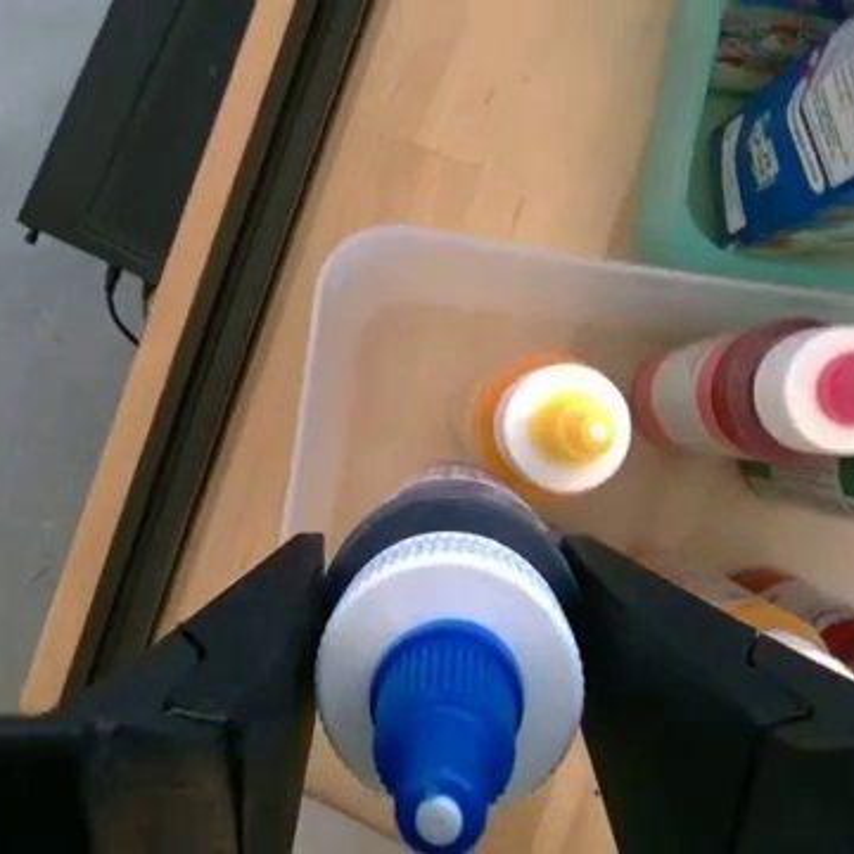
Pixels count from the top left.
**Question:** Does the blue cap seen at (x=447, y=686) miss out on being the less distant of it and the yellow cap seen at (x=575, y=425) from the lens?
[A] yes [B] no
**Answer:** B

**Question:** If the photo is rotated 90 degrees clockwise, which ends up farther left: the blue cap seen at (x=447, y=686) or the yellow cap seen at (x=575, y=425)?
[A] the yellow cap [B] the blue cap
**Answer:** B

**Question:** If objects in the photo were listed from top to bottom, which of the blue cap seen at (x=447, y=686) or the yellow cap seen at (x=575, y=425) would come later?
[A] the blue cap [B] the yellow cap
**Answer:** A

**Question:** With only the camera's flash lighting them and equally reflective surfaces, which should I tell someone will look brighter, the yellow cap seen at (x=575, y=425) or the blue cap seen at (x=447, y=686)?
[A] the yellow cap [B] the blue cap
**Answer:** B

